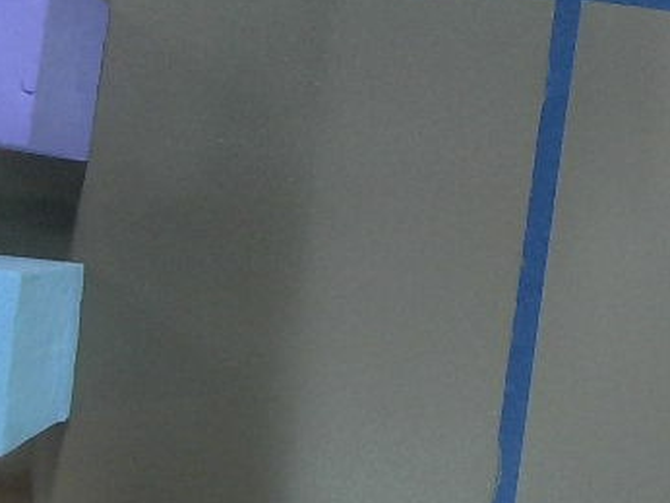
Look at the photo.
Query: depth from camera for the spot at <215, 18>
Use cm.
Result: I'd estimate 34.7 centimeters.
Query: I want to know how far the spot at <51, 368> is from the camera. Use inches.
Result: Around 12.8 inches.
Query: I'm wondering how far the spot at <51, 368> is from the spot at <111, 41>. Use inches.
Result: Around 4.9 inches.
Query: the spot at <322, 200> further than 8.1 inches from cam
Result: Yes.
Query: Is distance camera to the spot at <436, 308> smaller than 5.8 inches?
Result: No.
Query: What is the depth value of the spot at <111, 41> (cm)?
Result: Around 34.9 centimeters.
